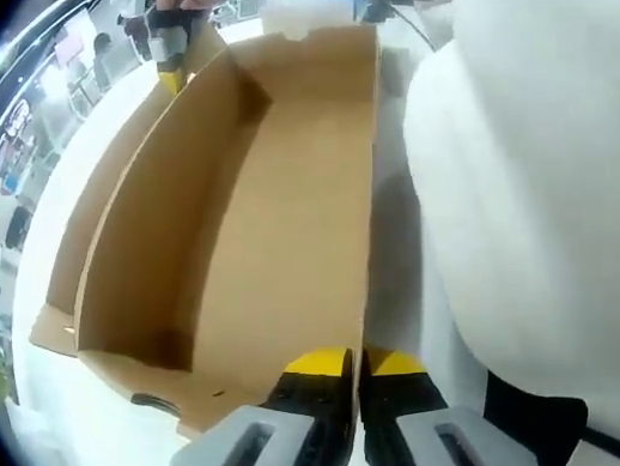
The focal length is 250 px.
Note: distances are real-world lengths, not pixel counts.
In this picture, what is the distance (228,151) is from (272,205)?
0.086 metres

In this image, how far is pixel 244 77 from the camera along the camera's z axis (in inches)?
9.13

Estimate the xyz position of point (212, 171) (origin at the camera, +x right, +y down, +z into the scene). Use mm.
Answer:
(-91, -55, 217)

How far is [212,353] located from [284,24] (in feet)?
0.967

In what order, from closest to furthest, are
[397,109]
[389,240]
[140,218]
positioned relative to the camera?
[140,218] → [389,240] → [397,109]

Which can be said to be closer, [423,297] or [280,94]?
[423,297]

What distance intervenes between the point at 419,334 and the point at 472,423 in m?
0.106

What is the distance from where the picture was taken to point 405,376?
0.074 metres

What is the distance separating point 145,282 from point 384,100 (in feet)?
0.931

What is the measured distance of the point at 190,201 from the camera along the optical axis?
0.633ft

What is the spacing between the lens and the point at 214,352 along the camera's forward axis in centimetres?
15.7

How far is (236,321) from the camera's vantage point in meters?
0.165

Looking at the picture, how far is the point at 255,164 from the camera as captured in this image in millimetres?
221

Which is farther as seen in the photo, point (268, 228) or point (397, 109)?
point (397, 109)

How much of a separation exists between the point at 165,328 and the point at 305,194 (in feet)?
0.500

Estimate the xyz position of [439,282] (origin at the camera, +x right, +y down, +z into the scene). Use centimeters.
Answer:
(8.8, 3.4, 15.5)

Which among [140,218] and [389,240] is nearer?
[140,218]

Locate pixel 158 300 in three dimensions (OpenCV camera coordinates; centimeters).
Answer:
(-11.3, 4.7, 15.7)

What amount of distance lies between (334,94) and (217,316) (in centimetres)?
23.3

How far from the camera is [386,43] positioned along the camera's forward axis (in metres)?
0.316

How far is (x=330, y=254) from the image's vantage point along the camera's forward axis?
0.567ft

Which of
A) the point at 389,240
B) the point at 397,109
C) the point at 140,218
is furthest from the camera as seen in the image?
the point at 397,109

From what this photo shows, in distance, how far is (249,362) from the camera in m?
0.151
